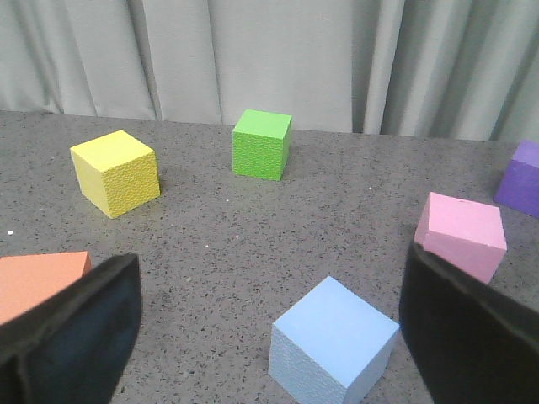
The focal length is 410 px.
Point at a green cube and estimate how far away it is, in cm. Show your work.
Pixel: (262, 143)
Edge pixels: (256, 177), (264, 111)
Apparent size = sqrt((264 - 256)^2 + (177 - 111)^2) = 66 px
Physical size ≈ 8.3 cm
Distance from the camera = focal length * physical size / apparent size = 410 * 8.3 / 66 = 51.6 cm
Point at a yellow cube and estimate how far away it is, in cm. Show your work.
Pixel: (116, 172)
Edge pixels: (80, 187), (156, 160)
Apparent size = sqrt((156 - 80)^2 + (187 - 160)^2) = 81 px
Physical size ≈ 8.8 cm
Distance from the camera = focal length * physical size / apparent size = 410 * 8.8 / 81 = 44.5 cm
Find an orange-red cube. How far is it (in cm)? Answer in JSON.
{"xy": [39, 282], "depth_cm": 28.4}
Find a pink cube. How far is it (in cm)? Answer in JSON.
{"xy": [464, 236], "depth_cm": 35.0}
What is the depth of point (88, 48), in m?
0.550
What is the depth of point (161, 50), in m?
0.542
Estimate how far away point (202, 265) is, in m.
0.386
